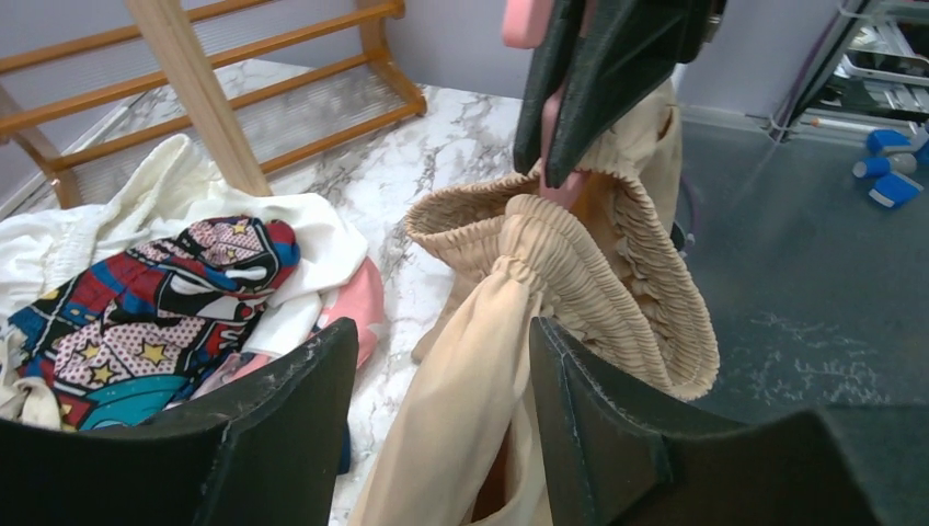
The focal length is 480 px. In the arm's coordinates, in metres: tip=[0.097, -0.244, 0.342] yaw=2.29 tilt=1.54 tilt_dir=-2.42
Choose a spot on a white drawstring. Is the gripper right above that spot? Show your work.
White drawstring: at (27, 397)
Spot straight below the gripper: (447, 355)
Offset right in the picture ≈ -0.339 m
Offset up in the picture ≈ 0.074 m, after correcting for the viewing angle (in raw pixels, the point is below the landing spot)
Picture right, in the arm's axes = (cos(yaw), sin(yaw)) = (cos(2.29), sin(2.29)) = (-0.659, 0.752)
Picture up, in the arm's axes = (-sin(yaw), cos(yaw)) = (-0.752, -0.659)
Move = offset right * picture right + offset up * picture up = -0.339 * (-0.659, 0.752) + 0.074 * (-0.752, -0.659) = (0.168, -0.304) m
Goal = tip + move = (0.097, -0.244) + (0.168, -0.304) = (0.265, -0.548) m
Distance to move = sqrt(0.168^2 + (-0.304)^2) = 0.347 m
Lined up (within 0.02 m)? 0.347 >= 0.02, so no
